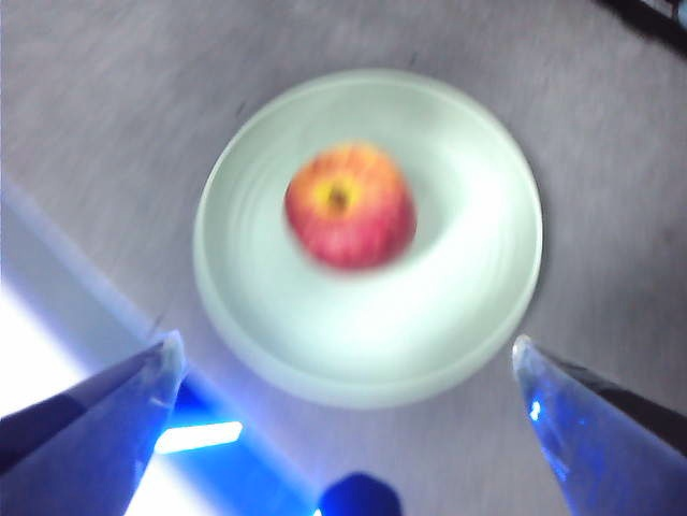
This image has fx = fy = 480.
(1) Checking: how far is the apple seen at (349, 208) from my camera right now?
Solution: I'd estimate 23.9 cm.
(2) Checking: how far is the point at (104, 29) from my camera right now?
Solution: I'd estimate 36.2 cm.
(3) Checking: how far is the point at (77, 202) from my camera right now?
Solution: I'd estimate 33.7 cm.
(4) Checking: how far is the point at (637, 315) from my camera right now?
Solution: I'd estimate 27.9 cm.
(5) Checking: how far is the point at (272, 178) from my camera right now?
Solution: I'd estimate 32.1 cm.
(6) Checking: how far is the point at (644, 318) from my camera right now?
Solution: I'd estimate 27.8 cm.
